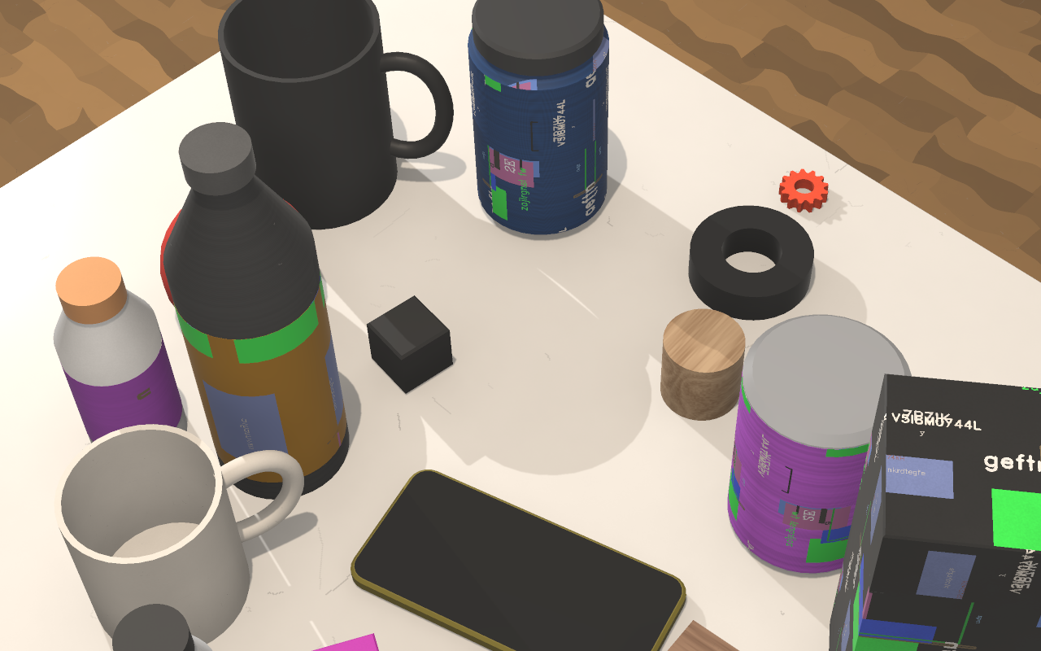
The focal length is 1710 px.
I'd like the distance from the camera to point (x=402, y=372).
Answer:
Around 870 mm.
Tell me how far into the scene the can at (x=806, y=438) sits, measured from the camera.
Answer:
Depth: 728 mm.
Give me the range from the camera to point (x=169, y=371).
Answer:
836 mm.
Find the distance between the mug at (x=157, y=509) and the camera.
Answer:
It's about 823 mm away.
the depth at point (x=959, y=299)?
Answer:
Approximately 914 mm.
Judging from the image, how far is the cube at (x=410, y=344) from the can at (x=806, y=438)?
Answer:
About 228 mm, straight-line.
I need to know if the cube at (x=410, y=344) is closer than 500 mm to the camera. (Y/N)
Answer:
N.
